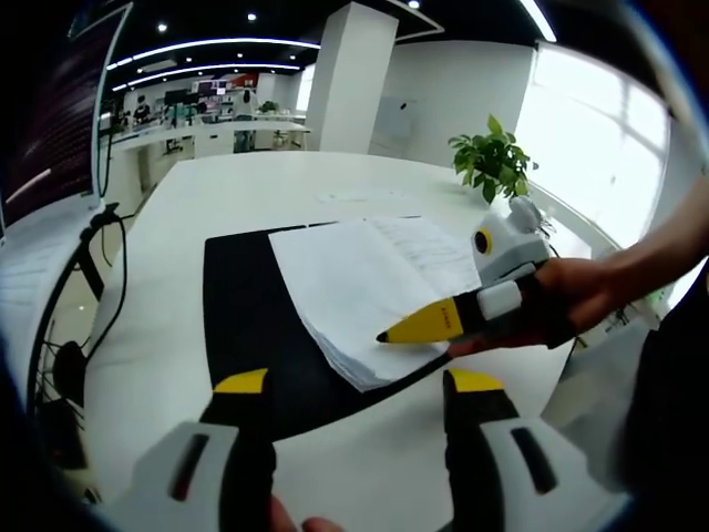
point (370,112) depth estimate - 101.9in
point (335,108) ↔ point (235,272) distance - 109.7in
point (177,165) depth - 25.9in
depth of point (235,272) - 11.4in
point (553,231) observed depth - 38.1in
